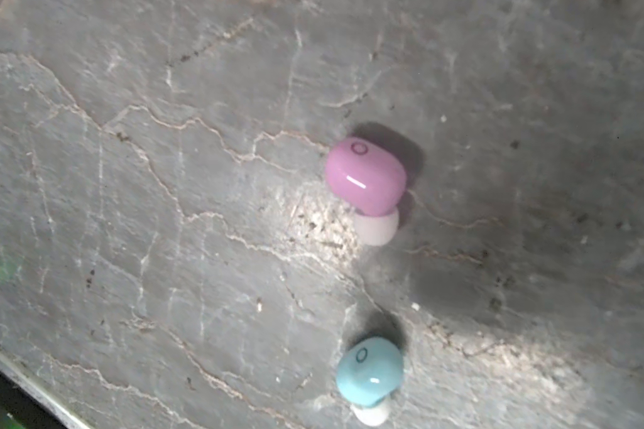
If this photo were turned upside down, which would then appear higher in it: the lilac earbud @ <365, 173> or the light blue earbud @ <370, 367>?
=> The light blue earbud.
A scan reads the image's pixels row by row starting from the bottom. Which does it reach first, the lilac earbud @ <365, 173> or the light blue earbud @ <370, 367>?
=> The light blue earbud.
